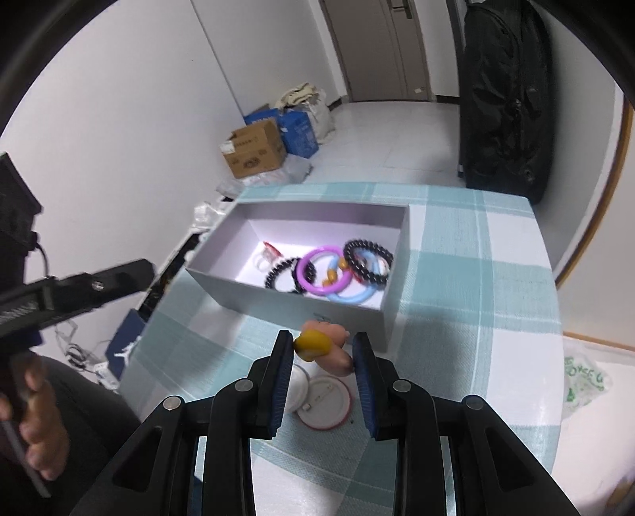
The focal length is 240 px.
A string stretched from the spot at pixel 376,104 to the spot at pixel 313,309 would measure 95 in.
From where the picture was taken, the spot at pixel 317,479 is about 5 in away.
In the real scene, the spot at pixel 389,435 and the spot at pixel 303,180 are separated by 49 in, point to point.
Taking the spot at pixel 472,141 as the reference, the spot at pixel 376,104 is farther away by 60 in.
The spot at pixel 294,103 appears at a camera distance of 46 in.
Along the camera's viewing axis, the spot at pixel 313,309 is 6 in out.
